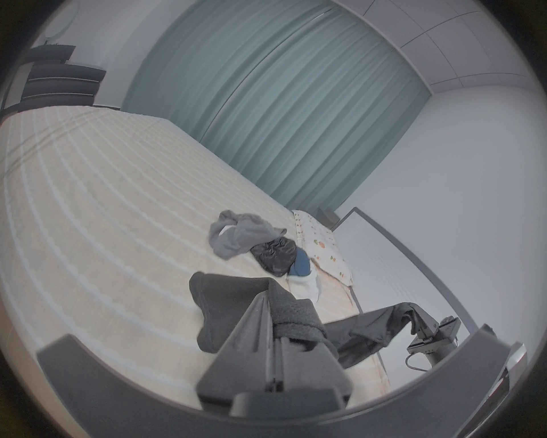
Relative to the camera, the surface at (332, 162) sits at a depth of 58.0 inches.
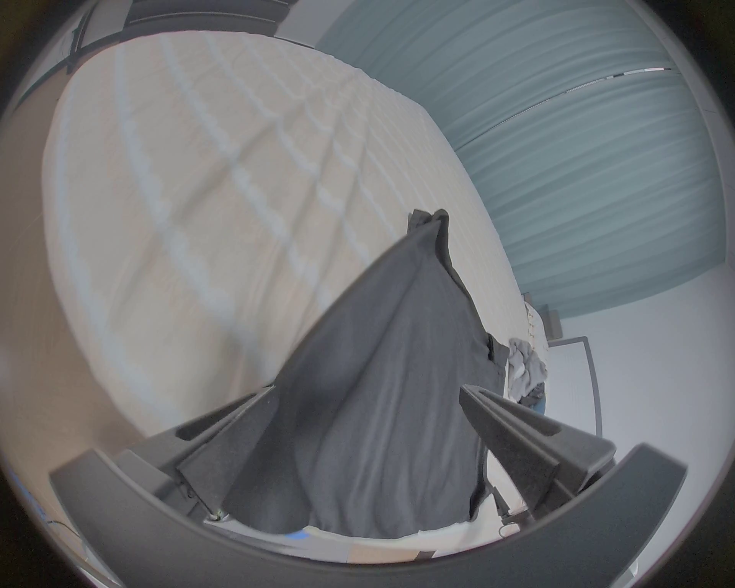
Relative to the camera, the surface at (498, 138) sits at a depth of 37.2 inches.
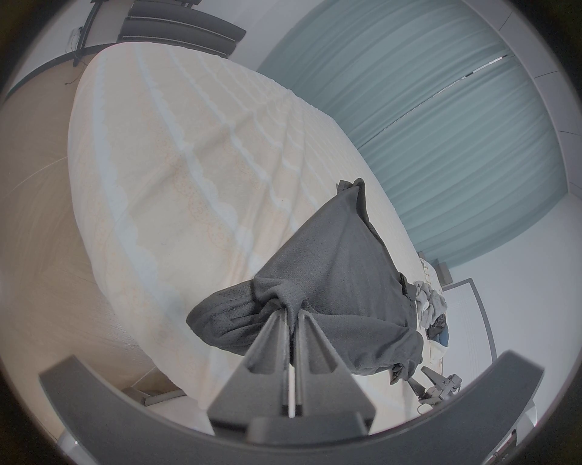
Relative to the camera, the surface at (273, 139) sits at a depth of 9.2 inches.
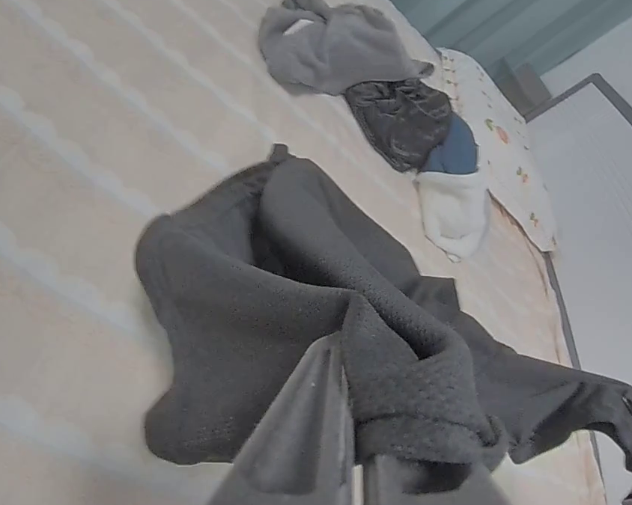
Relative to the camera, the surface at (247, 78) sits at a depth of 15.4 inches.
